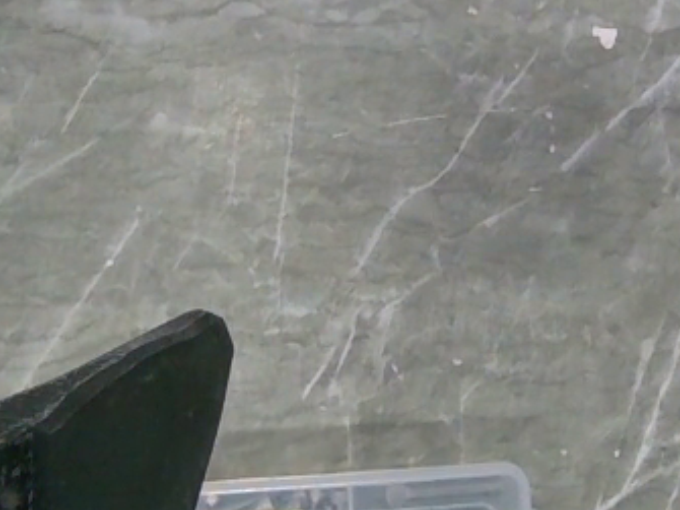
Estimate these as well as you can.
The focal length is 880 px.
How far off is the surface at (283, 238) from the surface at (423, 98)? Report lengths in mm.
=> Just about 88 mm.
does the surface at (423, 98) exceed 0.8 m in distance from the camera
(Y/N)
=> N
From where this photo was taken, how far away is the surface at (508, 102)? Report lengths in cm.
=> Roughly 39.3 cm.
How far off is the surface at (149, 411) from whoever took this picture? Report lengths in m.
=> The camera is 0.122 m from the surface at (149, 411).
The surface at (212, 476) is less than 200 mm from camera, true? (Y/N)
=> N
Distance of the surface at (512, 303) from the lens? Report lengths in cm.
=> Maybe 37.8 cm.
